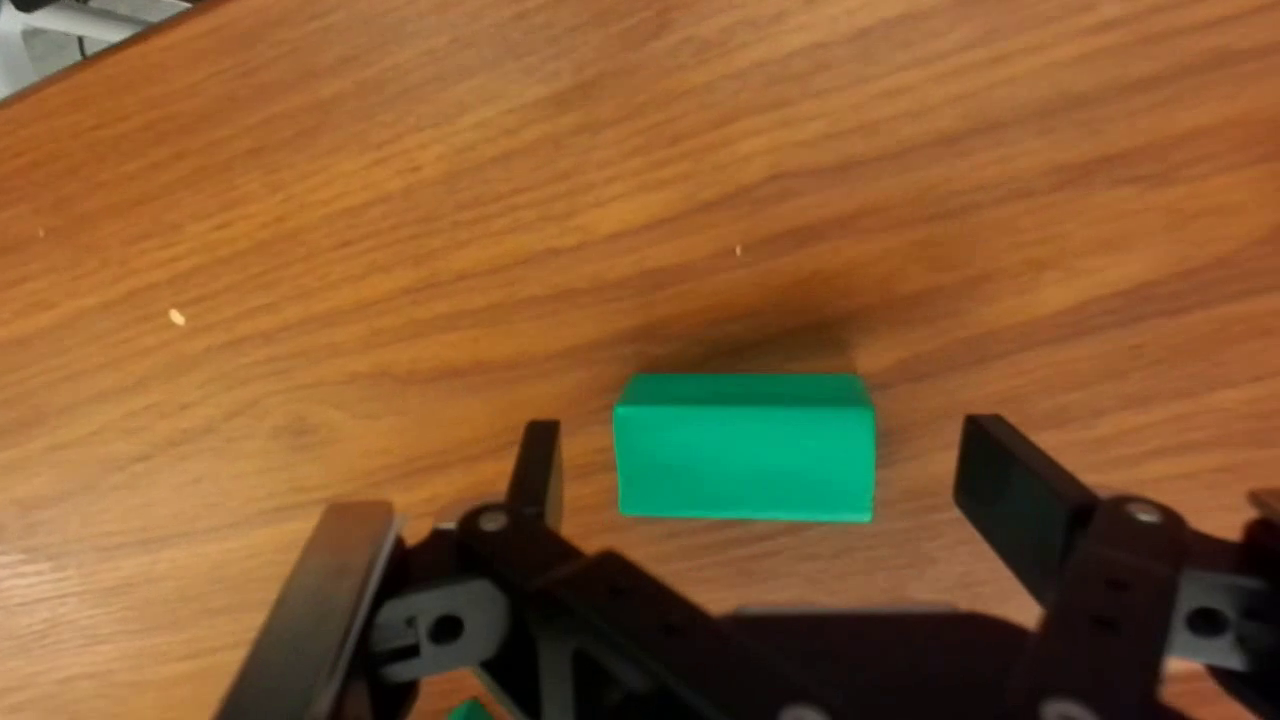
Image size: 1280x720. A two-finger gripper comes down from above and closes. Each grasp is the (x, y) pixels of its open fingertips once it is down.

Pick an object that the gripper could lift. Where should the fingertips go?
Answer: [[606, 438], [896, 428]]

